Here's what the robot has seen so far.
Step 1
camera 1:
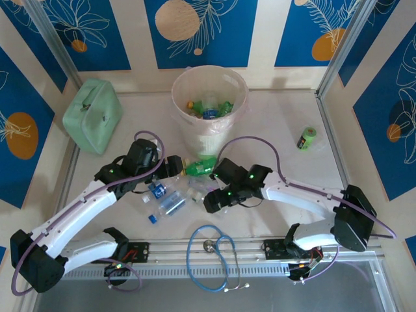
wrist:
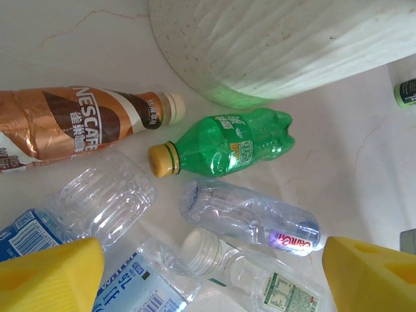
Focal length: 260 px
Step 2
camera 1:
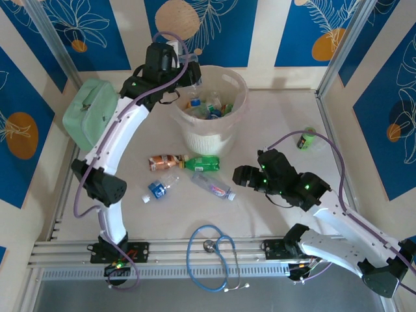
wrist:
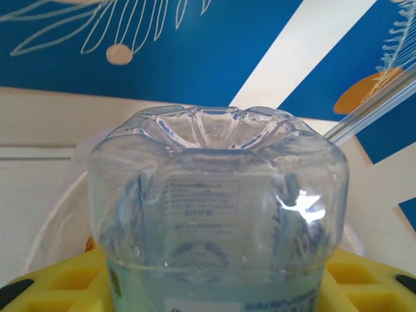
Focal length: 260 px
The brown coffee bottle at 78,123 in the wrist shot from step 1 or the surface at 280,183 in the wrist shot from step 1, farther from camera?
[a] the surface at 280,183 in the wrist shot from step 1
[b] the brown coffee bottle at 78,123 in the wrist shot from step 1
a
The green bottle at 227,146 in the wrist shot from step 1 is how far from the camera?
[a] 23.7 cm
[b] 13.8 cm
a
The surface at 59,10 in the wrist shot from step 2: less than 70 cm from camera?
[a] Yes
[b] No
a
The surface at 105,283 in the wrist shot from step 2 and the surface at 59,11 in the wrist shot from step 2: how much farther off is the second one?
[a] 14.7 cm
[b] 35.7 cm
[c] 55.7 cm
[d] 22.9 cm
d
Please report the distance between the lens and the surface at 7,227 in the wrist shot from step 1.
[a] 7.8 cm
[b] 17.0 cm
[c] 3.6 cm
b
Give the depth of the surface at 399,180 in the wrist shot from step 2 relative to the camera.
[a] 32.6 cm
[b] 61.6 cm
b
